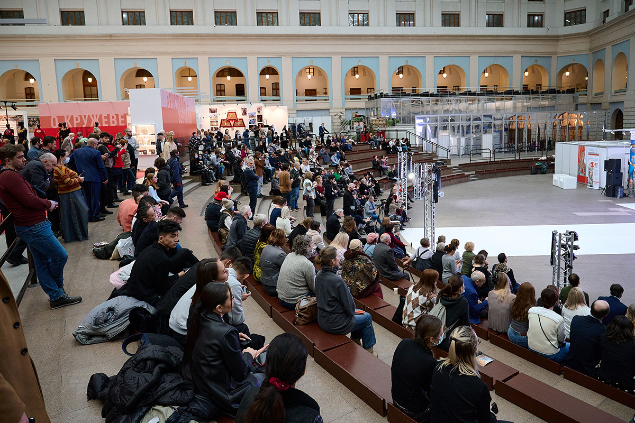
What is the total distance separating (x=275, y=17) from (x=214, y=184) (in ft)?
85.9

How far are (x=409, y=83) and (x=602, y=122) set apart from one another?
57.9ft

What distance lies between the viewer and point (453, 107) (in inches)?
1158

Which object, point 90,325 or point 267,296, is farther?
point 267,296

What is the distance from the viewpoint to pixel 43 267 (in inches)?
191

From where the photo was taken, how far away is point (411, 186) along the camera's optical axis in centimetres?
1881

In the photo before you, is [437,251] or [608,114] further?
[608,114]

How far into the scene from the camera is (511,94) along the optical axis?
32500mm

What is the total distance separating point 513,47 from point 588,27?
20.4 ft

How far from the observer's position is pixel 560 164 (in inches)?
929

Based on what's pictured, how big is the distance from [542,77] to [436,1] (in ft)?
44.1

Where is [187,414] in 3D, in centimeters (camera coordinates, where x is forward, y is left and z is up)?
(292, 85, -132)

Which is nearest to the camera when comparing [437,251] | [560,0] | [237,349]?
[237,349]

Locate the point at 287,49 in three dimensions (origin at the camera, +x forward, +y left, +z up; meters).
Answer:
(36.25, 2.46, 13.11)

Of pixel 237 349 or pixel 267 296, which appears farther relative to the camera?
pixel 267 296

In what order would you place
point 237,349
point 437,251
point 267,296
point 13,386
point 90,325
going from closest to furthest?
1. point 13,386
2. point 237,349
3. point 90,325
4. point 267,296
5. point 437,251

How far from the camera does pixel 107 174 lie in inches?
342

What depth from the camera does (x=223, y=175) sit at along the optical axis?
16297mm

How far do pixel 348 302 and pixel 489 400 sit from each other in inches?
68.6

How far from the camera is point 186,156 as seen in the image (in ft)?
64.6

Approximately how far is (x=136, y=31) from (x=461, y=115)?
24.2 m

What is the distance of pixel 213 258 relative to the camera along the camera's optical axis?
3752 millimetres

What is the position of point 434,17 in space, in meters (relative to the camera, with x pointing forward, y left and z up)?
(38.25, -9.99, 16.54)
